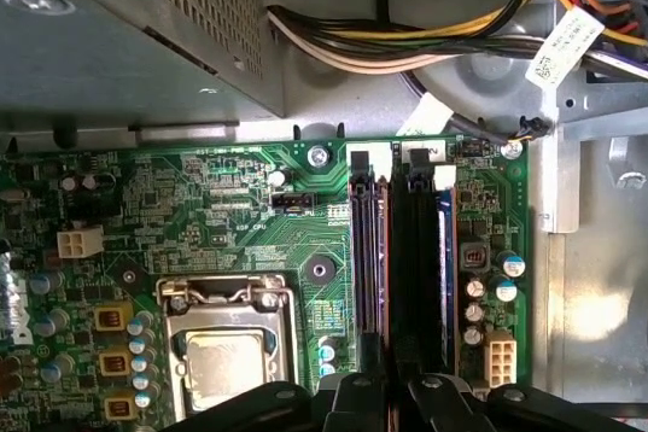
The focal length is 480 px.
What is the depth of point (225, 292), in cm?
18.5
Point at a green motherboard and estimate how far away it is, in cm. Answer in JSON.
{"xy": [94, 247], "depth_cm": 18.0}
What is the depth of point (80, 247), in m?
0.177
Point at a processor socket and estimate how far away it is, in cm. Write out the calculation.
Position in the image: (228, 324)
Edges: (169, 350), (294, 331)
Size in pixels = sqrt((294 - 169)^2 + (350 - 331)^2) = 126 px
Actual size: about 5.0 cm
Distance from the camera = focal length * actual size / size in pixels = 480 * 5.0 / 126 = 19.0 cm
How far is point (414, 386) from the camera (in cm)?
11.9
